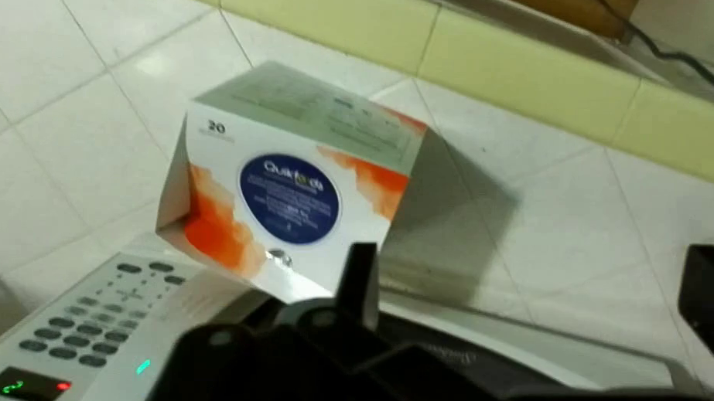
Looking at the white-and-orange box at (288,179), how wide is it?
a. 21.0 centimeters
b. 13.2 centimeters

b. 13.2 centimeters

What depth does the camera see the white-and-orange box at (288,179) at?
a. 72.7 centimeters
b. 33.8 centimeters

b. 33.8 centimeters

